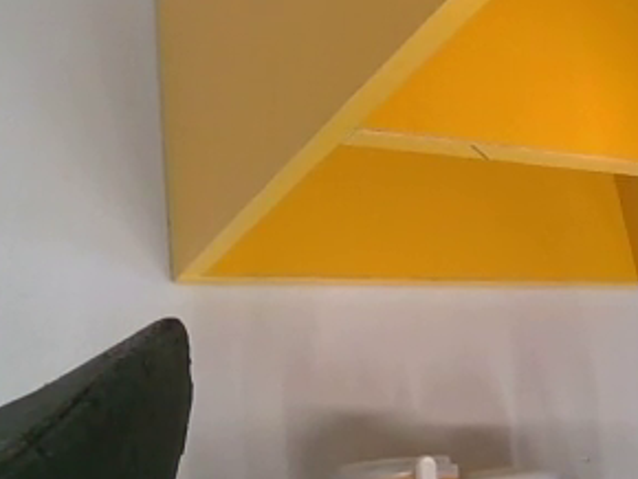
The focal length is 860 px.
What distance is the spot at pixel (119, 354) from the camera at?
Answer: About 13.0 cm
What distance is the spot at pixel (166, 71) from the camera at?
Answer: About 49.3 cm
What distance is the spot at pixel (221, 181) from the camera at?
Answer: About 40.1 cm
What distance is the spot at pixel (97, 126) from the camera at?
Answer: About 48.0 cm
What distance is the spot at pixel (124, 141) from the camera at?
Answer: About 48.3 cm
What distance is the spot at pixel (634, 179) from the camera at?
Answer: About 60.6 cm
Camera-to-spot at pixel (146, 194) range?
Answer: About 47.7 cm
